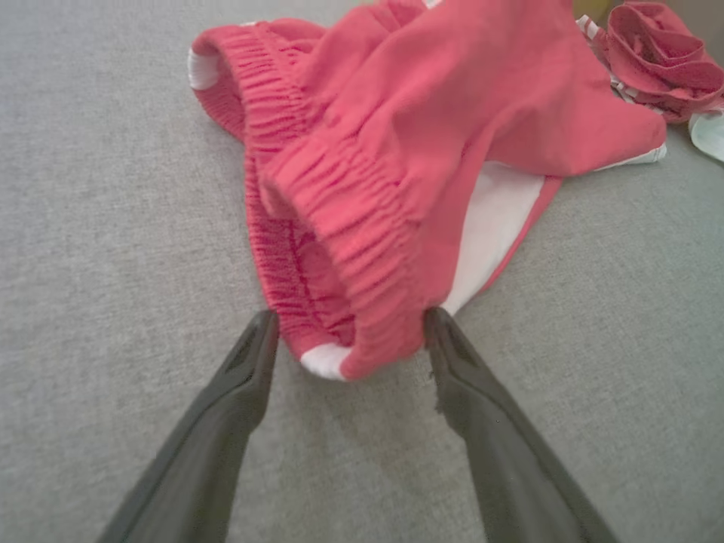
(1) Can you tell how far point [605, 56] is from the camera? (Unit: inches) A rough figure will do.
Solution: 13 in
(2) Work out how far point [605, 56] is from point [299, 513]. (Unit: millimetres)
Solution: 405 mm
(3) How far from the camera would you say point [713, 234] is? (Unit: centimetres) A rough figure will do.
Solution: 23 cm
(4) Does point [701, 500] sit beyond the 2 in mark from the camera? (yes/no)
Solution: Yes
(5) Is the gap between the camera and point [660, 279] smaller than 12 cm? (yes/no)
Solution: No
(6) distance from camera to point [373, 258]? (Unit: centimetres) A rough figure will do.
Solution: 8 cm
